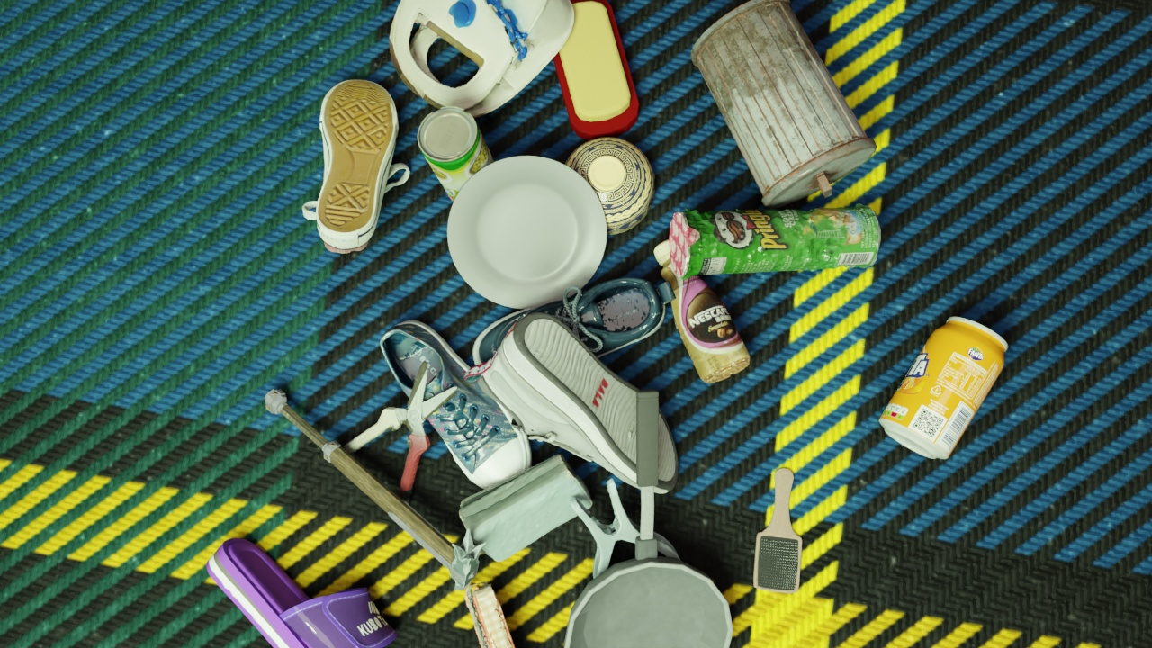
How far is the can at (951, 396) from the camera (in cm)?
89.0
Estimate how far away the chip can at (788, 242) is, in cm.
90.1
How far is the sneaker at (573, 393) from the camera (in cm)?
89.0
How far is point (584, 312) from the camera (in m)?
0.871
